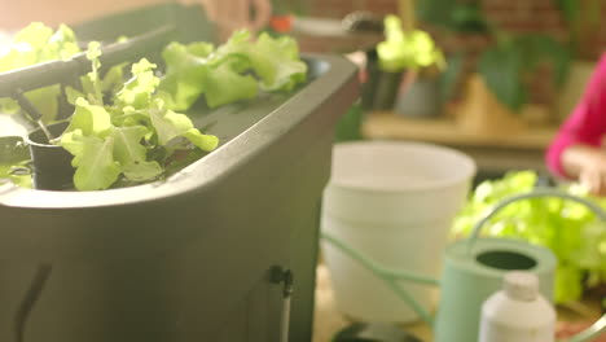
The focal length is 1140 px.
Prompt: Distance of the black plant pot at (x=49, y=159) from the lens? I need it in feet.
Response: It's about 3.9 feet away.

Prompt: Distance of the spot at pixel (x=135, y=294) from the lens? I need it in feet.
Response: It's about 3.7 feet away.

Prompt: Distance of the white bucket at (x=390, y=220) from the lens? I need it in feet.
Response: It's about 5.1 feet away.

Prompt: Distance of the potted plant at (x=398, y=62) from the lens? I need it in feet.
Response: It's about 8.2 feet away.

Prompt: Distance of the green leafy lettuce head at (x=407, y=48) from the lens? I need it in feet.
Response: It's about 8.1 feet away.

